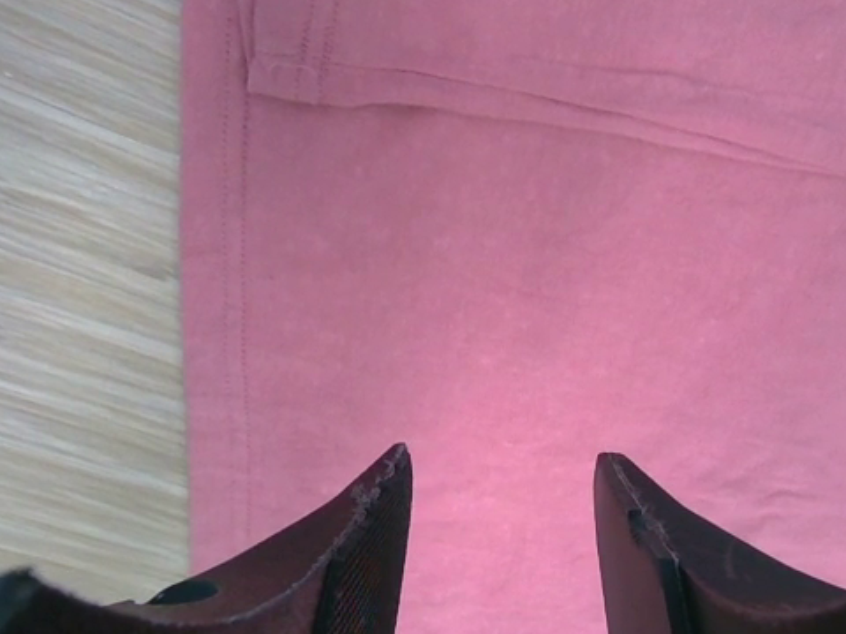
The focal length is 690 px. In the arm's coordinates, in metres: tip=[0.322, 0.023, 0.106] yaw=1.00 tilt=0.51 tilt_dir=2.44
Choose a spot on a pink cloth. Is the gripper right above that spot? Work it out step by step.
Pink cloth: at (730, 219)
Spot straight below the gripper: (489, 331)
Offset right in the image ≈ 0.079 m
Offset up in the image ≈ 0.038 m
Image right, in the arm's axes = (cos(yaw), sin(yaw)) = (cos(1.00), sin(1.00)) = (0.540, 0.841)
Image up, in the arm's axes = (-sin(yaw), cos(yaw)) = (-0.841, 0.540)
Move = offset right * image right + offset up * image up = 0.079 * (0.540, 0.841) + 0.038 * (-0.841, 0.540) = (0.011, 0.087) m
New position = tip + move = (0.322, 0.023) + (0.011, 0.087) = (0.333, 0.110) m
Length of the move = sqrt(0.011^2 + 0.087^2) = 0.088 m
Lined up (within 0.02 m)? 0.088 >= 0.02, so no
